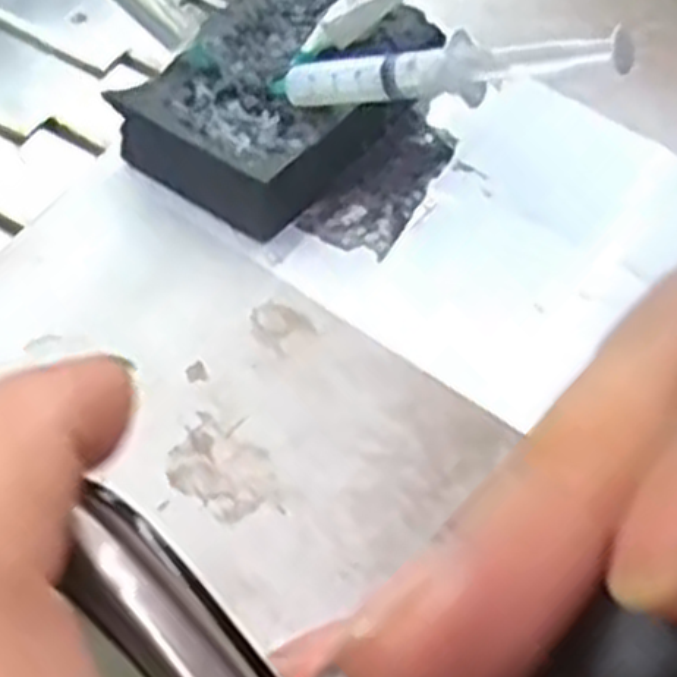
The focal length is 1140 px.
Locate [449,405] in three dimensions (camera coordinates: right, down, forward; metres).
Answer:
(0.040, 0.024, 0.421)

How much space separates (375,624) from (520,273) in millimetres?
372

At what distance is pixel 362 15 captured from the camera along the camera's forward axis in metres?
0.477

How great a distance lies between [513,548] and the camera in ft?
0.364

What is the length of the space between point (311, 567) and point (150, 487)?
6.1 centimetres

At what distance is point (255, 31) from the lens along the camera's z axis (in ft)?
1.603

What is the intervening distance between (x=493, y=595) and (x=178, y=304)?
336 millimetres

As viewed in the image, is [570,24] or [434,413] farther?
[570,24]

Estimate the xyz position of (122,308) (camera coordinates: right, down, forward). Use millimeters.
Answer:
(-82, -11, 430)

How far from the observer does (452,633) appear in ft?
0.354

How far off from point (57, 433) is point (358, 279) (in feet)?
1.089

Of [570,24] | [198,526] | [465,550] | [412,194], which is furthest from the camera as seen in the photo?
[570,24]

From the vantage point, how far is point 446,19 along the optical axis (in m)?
0.565

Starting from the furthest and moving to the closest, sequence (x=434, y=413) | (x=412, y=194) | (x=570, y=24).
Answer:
(x=570, y=24) > (x=412, y=194) > (x=434, y=413)

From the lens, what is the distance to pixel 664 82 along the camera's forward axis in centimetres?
54.9

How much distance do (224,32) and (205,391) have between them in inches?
6.50

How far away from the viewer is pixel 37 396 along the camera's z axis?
0.420ft

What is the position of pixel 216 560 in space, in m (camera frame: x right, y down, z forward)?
(-0.040, 0.072, 0.370)

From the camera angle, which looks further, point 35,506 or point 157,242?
point 157,242

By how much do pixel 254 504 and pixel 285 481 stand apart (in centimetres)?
1.4

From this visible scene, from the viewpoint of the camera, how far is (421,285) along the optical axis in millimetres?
455

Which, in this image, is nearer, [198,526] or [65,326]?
[198,526]

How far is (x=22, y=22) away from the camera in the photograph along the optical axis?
60.4 cm
